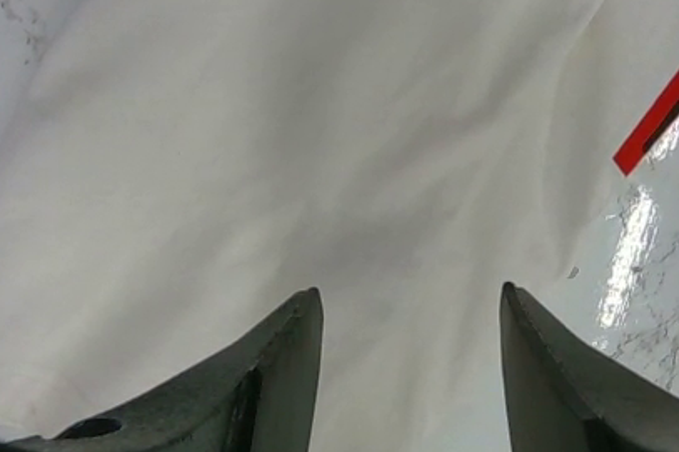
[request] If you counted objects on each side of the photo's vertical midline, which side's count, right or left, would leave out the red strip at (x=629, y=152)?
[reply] Left.
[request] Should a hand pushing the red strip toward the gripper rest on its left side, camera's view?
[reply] No.
